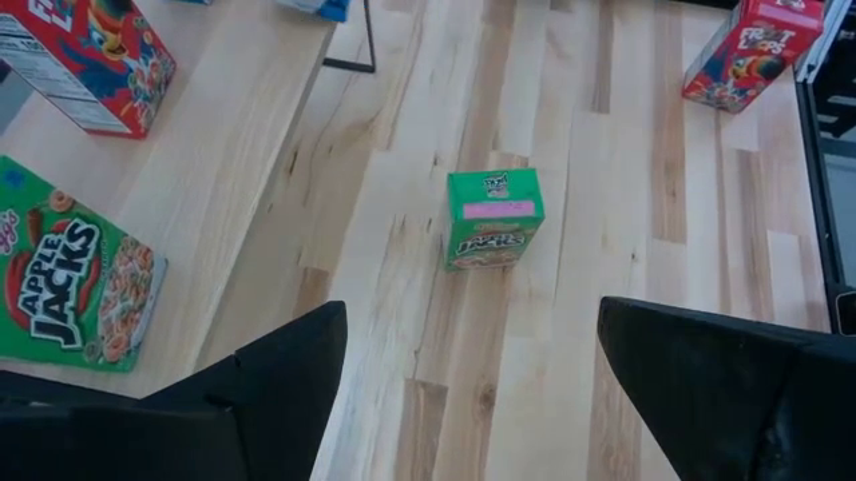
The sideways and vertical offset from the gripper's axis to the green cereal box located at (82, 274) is 0.180m to the left and 0.029m down.
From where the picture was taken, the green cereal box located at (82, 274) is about 0.207m away.
